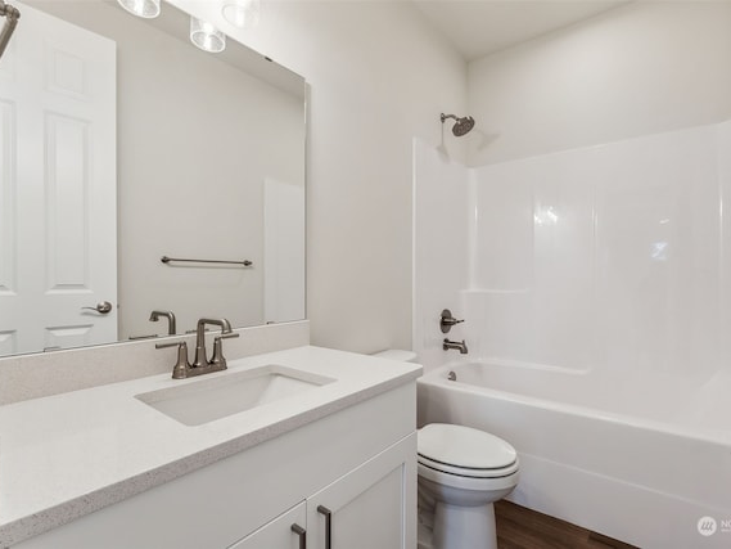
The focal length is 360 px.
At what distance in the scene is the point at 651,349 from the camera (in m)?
1.99

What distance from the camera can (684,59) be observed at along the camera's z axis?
1927mm

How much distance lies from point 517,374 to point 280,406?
2.04m

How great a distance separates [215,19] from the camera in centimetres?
123

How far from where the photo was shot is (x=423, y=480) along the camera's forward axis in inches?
55.0

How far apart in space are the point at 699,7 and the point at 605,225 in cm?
121

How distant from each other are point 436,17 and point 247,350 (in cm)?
225

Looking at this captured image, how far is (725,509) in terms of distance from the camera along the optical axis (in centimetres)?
128

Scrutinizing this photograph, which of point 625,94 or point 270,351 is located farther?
point 625,94

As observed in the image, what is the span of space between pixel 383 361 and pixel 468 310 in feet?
5.14

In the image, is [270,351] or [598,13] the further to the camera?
[598,13]

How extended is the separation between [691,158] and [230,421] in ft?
8.30

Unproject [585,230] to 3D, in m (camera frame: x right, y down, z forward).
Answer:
(1.38, -0.27, 2.22)

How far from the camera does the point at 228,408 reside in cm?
108

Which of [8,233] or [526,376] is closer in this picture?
[8,233]

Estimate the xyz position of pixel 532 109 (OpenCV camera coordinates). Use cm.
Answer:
(114, -112, 243)

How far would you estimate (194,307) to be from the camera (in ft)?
3.92

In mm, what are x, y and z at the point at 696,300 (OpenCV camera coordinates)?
(1782, 138, 1874)

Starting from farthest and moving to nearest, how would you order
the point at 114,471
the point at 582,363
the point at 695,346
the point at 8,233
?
the point at 582,363, the point at 695,346, the point at 8,233, the point at 114,471

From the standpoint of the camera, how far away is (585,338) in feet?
7.23

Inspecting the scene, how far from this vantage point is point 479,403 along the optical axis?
1.80 metres

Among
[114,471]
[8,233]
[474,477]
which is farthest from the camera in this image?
[474,477]

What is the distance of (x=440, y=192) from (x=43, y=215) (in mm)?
1979
